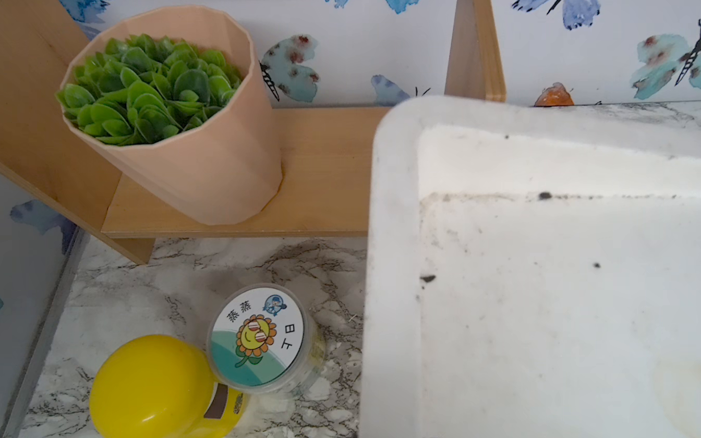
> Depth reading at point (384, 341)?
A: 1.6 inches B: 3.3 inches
B
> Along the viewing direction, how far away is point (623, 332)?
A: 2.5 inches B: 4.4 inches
B
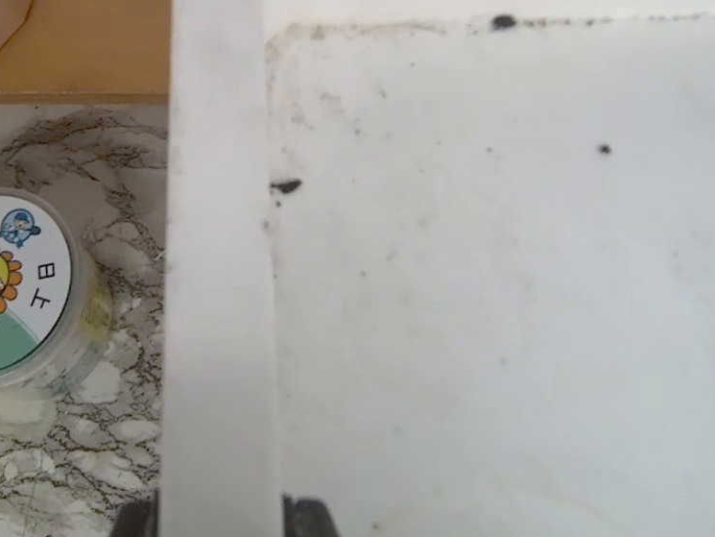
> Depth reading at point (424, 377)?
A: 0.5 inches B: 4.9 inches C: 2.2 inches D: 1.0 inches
B
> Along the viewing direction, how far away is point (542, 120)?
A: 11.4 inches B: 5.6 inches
B
